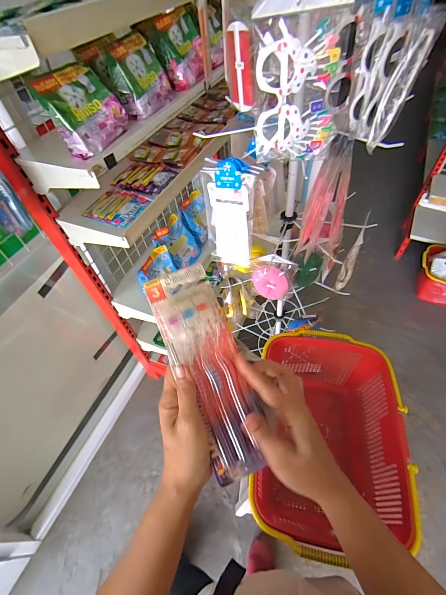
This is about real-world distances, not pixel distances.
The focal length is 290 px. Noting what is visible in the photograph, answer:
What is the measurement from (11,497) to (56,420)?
0.981 feet

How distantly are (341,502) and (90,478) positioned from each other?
1.432 metres

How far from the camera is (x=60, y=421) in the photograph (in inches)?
52.75

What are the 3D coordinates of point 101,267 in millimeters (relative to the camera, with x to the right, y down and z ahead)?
(-422, -105, 1017)

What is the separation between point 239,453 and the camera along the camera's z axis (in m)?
0.302

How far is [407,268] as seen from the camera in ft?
6.438

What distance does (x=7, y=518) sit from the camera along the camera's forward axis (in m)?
1.119

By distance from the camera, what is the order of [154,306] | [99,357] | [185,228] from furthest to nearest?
[99,357], [185,228], [154,306]

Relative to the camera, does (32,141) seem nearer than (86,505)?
Yes

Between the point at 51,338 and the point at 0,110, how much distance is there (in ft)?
3.129

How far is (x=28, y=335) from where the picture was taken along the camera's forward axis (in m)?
1.249

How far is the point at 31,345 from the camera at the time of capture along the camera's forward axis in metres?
1.262

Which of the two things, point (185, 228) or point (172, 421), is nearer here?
point (172, 421)

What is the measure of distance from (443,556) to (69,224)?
5.516 feet

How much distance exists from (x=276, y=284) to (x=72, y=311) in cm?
108.1

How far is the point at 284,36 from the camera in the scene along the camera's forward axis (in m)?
0.346

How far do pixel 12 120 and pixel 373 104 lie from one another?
74.8cm

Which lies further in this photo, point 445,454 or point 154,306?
point 445,454

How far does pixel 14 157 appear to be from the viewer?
2.071 ft

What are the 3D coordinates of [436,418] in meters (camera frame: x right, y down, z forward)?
(0.968, 0.547, 1.331)

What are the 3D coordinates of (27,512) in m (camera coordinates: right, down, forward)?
(-0.793, 0.874, 1.193)

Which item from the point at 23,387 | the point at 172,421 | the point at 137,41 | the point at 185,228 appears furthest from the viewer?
the point at 23,387

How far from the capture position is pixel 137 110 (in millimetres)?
661
